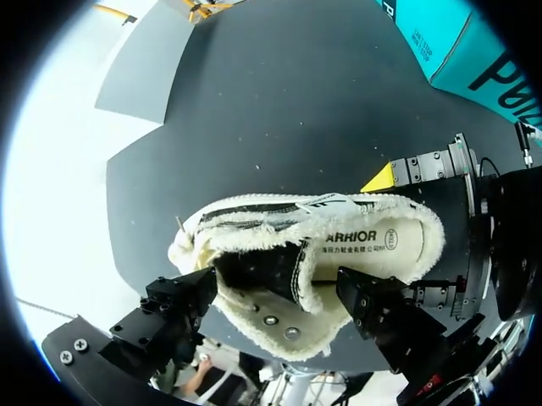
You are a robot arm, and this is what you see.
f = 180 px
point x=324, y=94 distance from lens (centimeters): 15.5
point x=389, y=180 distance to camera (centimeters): 11.9
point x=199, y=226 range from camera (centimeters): 15.2
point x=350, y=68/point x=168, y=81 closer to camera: point x=350, y=68
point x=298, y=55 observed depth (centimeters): 15.8
